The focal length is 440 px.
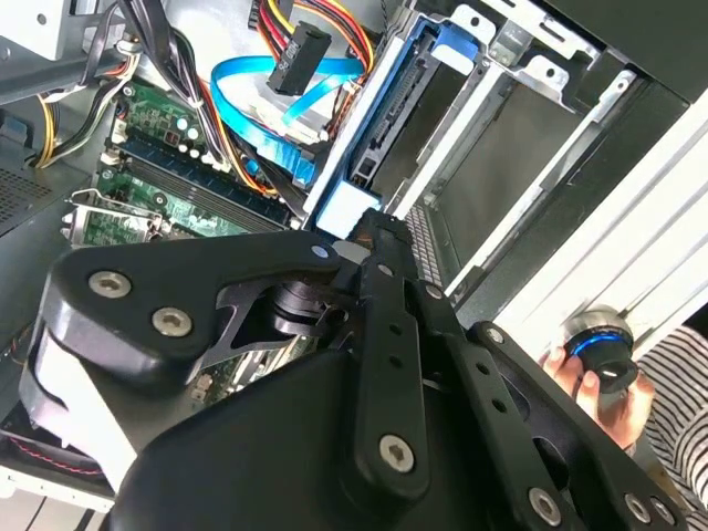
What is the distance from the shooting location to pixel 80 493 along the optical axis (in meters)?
0.308

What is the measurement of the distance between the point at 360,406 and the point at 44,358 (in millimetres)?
51

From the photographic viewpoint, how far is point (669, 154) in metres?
0.341

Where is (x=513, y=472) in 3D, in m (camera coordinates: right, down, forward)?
(0.026, 0.033, 0.069)

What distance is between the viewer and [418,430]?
0.227ft

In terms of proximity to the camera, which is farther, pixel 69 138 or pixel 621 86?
pixel 69 138

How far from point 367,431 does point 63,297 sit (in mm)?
50

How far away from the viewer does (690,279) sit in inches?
15.72

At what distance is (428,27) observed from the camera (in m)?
0.174

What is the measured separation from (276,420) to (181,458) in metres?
0.015

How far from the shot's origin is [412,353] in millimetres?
87

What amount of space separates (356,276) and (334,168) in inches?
3.83

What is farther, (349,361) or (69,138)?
(69,138)

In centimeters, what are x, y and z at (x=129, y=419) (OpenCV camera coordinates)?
(-3.2, 2.3, 6.3)

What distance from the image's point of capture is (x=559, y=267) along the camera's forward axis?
0.398m

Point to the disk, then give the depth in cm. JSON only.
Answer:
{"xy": [386, 121], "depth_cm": 18.6}

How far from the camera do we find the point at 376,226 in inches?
5.83

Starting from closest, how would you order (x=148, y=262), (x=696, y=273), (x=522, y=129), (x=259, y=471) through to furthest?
(x=259, y=471), (x=148, y=262), (x=522, y=129), (x=696, y=273)
